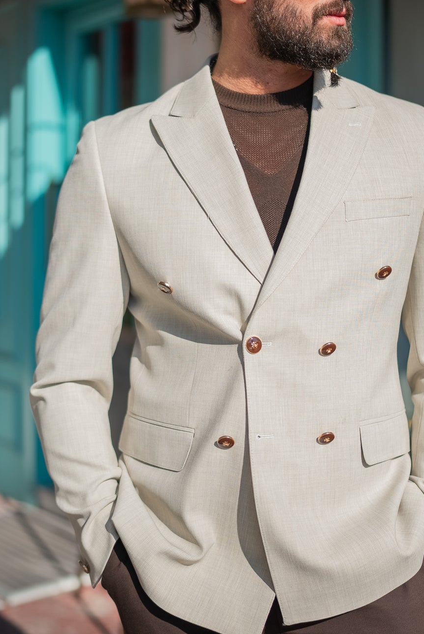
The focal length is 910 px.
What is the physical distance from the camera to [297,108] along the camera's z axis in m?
1.86

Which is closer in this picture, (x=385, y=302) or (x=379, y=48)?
(x=385, y=302)

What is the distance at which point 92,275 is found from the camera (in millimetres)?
1837

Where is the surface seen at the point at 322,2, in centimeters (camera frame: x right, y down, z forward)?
(21, -61, 172)

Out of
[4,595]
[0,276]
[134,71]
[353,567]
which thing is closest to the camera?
[353,567]

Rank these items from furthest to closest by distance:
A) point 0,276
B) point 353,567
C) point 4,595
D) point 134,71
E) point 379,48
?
point 0,276 > point 134,71 > point 4,595 > point 379,48 > point 353,567

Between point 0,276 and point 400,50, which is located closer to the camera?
point 400,50

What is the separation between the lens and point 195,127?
1824 millimetres

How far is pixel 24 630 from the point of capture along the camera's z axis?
13.6 feet

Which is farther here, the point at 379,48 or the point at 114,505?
the point at 379,48

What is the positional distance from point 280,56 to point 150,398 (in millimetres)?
723

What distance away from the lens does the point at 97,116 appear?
19.3 feet

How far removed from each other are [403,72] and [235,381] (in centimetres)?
249

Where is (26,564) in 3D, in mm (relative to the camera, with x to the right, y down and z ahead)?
(-990, 1323, 4967)

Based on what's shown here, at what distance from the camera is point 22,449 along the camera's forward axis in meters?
6.28

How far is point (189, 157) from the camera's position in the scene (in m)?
1.79

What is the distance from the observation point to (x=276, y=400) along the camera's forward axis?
1688mm

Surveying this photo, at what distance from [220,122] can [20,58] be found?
15.9 feet

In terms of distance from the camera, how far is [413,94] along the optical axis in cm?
378

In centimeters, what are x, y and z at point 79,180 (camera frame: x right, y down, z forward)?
(-27, -28, 187)

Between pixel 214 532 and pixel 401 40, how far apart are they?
2.68 m

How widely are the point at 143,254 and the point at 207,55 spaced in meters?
2.63

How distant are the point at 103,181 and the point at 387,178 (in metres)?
0.57
